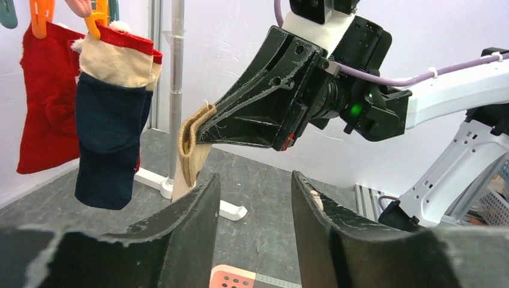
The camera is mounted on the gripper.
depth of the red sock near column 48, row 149 38.6 cm
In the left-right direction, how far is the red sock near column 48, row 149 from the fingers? 31.3 cm to the left
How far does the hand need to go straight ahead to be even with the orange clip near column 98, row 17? 19.1 cm
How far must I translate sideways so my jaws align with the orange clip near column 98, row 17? 16.3 cm to the left
